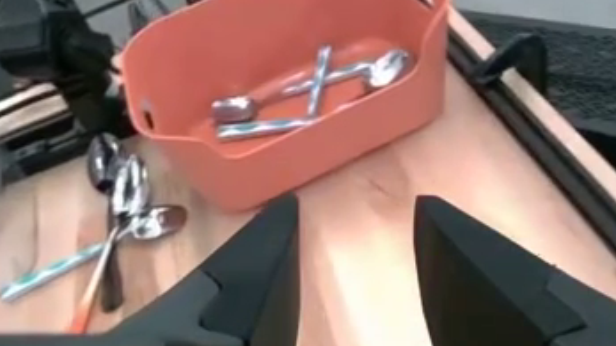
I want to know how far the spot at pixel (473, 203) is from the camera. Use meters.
Looks like 0.463 m.
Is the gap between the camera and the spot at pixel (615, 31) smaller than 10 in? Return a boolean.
false
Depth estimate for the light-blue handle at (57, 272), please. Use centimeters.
Maybe 52.7 cm.
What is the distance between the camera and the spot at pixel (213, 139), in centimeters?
It's 58.6 cm away.
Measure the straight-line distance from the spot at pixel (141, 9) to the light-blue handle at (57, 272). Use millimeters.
I'd say 2307 mm.
